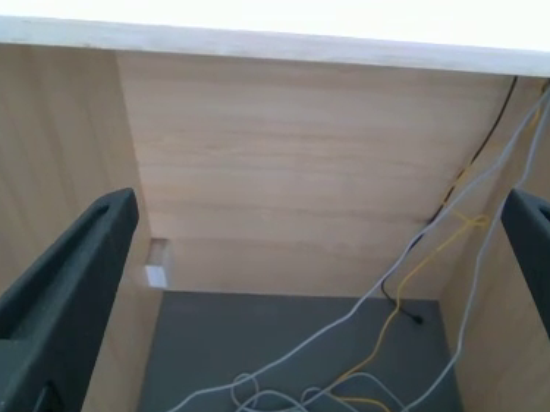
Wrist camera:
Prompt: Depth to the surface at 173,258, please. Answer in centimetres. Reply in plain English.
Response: From the viewpoint of this photo, the surface at 173,258 is 117.3 cm away.

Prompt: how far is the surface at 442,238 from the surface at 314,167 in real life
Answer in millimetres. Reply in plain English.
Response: The estimated distance from the surface at 442,238 to the surface at 314,167 is 365 mm.

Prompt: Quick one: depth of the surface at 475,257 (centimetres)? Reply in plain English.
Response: The distance from the camera to the surface at 475,257 is 107.8 cm.

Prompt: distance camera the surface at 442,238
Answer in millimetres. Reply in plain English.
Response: The camera sees the surface at 442,238 at a depth of 1112 mm.

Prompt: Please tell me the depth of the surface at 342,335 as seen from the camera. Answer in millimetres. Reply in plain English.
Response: The surface at 342,335 is at a depth of 1209 mm.

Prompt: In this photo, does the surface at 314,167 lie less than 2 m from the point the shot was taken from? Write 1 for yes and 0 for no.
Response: 1

